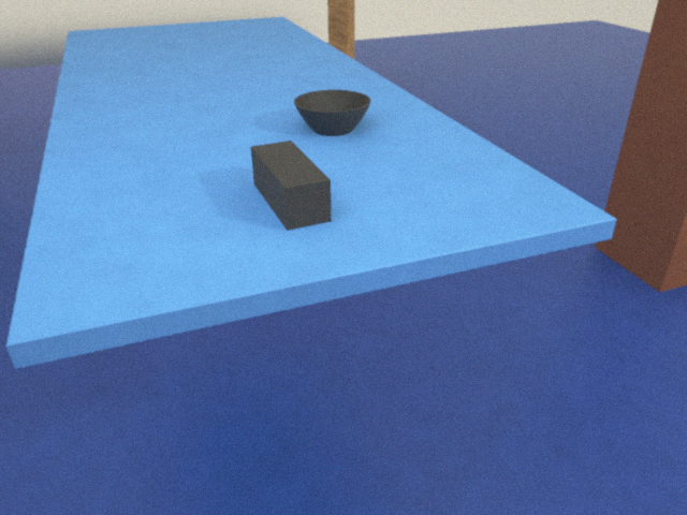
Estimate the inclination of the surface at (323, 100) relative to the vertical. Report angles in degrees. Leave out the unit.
28
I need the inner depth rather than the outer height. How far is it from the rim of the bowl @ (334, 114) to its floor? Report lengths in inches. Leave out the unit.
1.8
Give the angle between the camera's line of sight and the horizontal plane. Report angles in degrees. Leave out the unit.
32
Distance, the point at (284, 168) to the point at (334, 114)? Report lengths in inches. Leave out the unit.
9.4
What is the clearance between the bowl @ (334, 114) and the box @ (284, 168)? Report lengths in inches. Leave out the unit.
5.6
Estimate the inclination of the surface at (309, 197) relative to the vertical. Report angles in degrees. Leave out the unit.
0
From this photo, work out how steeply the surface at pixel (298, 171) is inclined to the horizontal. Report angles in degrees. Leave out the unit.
0
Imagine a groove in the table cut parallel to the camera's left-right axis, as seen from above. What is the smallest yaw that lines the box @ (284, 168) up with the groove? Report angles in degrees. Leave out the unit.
67
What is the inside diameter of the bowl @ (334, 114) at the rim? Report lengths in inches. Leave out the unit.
4.6
